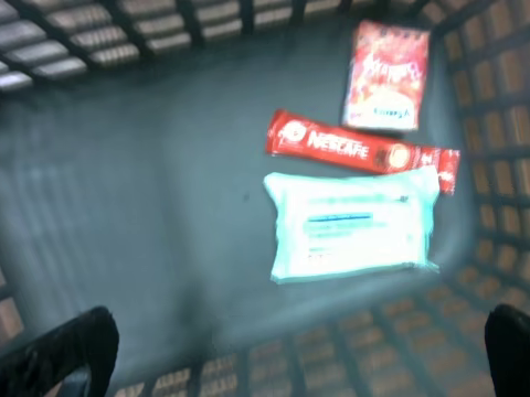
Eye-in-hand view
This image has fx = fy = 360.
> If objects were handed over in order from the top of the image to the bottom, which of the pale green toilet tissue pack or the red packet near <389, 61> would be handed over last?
The pale green toilet tissue pack
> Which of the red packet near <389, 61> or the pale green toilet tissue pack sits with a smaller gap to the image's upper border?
The red packet
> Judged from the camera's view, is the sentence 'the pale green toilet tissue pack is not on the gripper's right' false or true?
False
